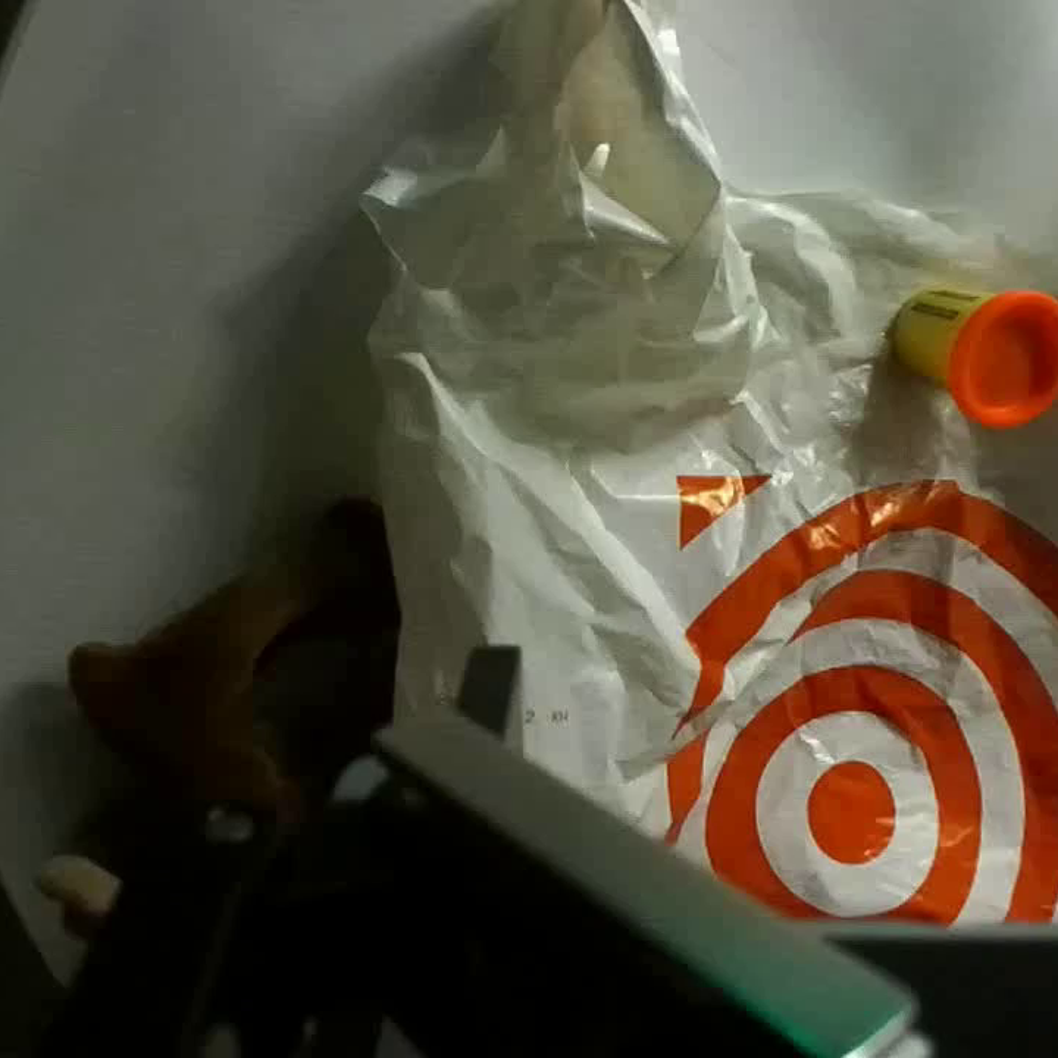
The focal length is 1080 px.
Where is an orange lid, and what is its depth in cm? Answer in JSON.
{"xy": [1013, 350], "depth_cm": 40.3}
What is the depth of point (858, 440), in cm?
43.3
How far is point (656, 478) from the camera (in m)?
0.388
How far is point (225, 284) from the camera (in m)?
0.356
